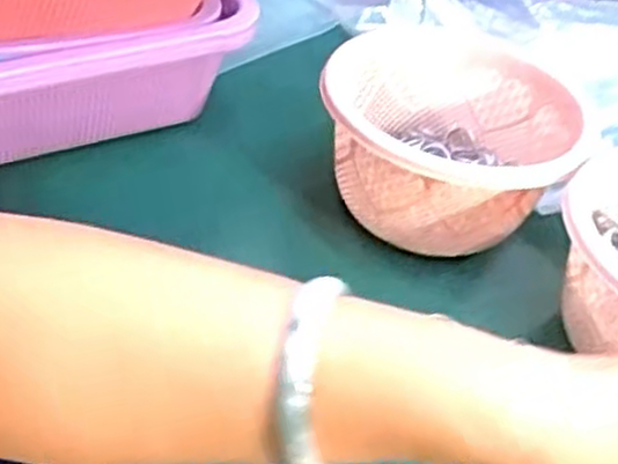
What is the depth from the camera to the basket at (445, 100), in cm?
50.6
